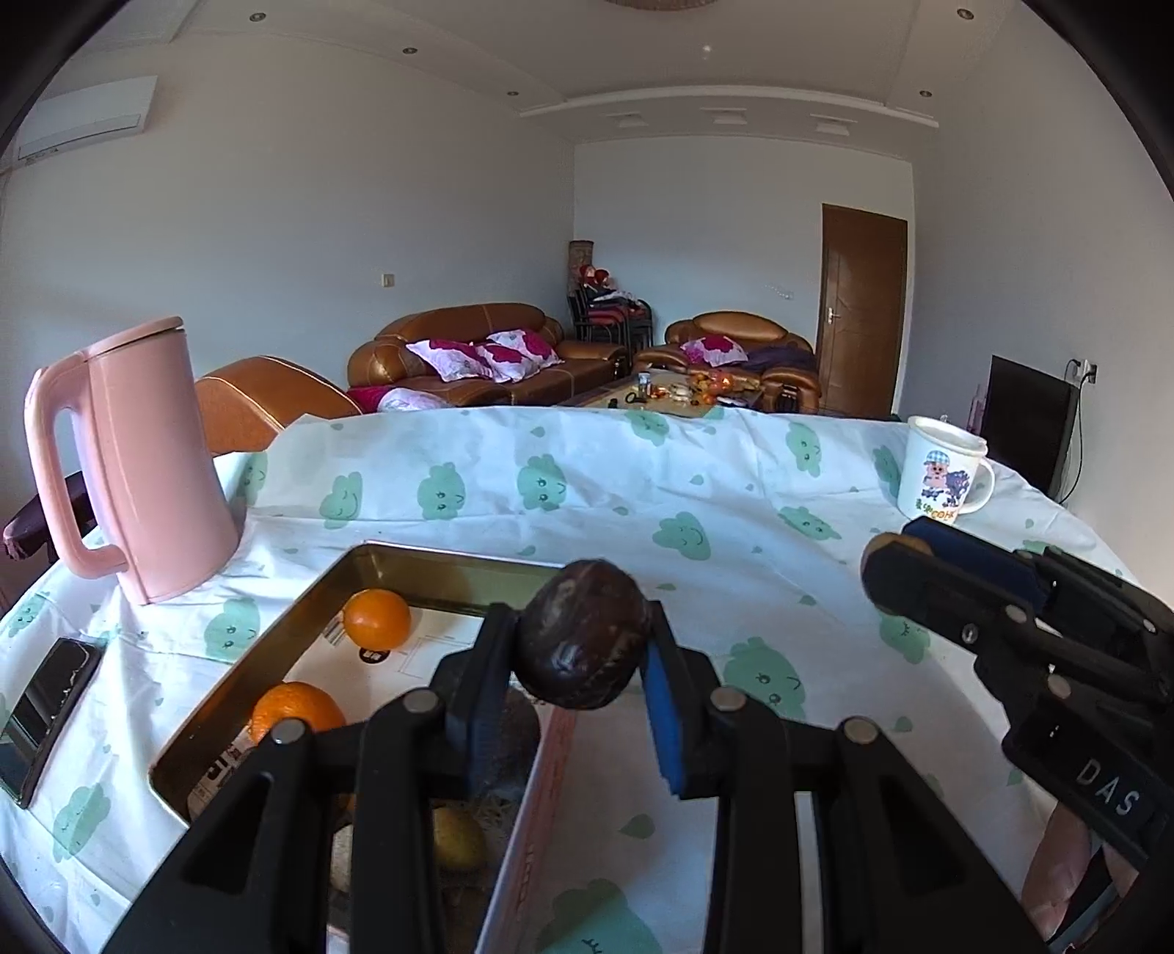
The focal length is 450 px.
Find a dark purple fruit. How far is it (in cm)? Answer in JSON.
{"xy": [580, 643], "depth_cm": 9.5}
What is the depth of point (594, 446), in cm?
42.8
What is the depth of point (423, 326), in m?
2.638
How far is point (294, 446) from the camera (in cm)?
38.8
